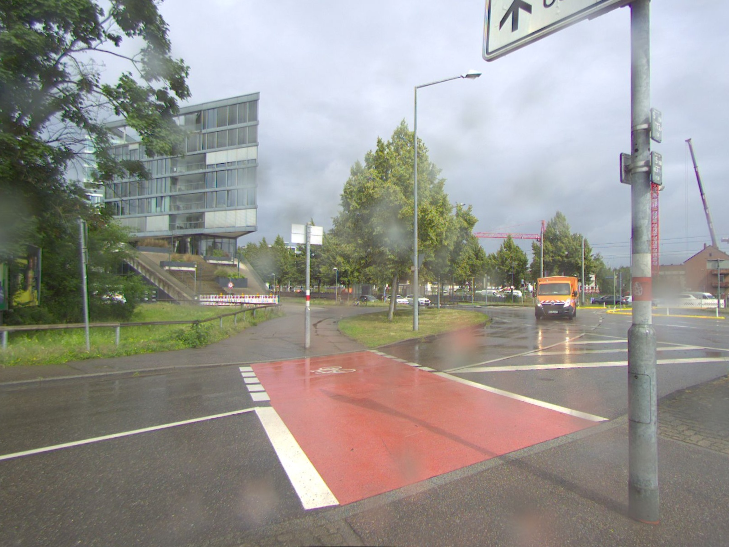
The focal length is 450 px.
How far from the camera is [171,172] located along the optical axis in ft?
229

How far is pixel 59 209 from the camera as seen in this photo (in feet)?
49.7

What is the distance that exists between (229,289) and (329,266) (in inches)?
754

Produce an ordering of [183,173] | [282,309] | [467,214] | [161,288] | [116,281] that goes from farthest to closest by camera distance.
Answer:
[183,173] > [161,288] > [467,214] > [282,309] > [116,281]

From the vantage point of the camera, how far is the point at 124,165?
13.3 m

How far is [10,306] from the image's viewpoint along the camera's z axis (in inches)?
629

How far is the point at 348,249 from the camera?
24.7 m

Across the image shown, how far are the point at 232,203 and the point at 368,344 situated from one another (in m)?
56.5

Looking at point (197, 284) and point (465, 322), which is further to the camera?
point (197, 284)

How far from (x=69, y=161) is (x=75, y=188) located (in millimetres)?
1259

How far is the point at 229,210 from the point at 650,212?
219 ft

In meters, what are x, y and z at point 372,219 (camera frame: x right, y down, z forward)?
(0.40, -2.62, 22.96)

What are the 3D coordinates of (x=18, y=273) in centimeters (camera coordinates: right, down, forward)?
(-1381, 0, 1749)

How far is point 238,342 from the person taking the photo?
12.4 meters

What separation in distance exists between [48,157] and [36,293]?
8.62 meters

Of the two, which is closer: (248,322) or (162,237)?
(248,322)

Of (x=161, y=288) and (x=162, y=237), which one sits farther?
(x=162, y=237)

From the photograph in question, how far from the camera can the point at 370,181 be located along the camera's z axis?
902 inches

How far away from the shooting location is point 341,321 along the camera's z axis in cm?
2137

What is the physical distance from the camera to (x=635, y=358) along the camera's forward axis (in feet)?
34.1

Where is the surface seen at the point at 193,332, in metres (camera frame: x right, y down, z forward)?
(-4.85, 1.60, 12.52)

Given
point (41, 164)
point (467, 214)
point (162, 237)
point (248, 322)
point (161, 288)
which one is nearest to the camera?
point (41, 164)

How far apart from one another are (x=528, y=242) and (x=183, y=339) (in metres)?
75.4
